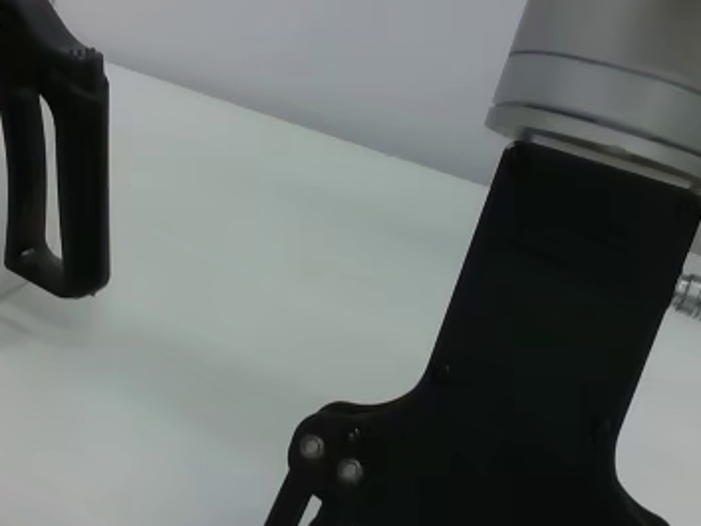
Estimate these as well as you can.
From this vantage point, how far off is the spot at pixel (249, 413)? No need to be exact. Approximately 18 inches
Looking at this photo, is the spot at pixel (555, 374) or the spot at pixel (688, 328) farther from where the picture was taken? The spot at pixel (688, 328)
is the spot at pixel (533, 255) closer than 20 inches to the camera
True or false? True
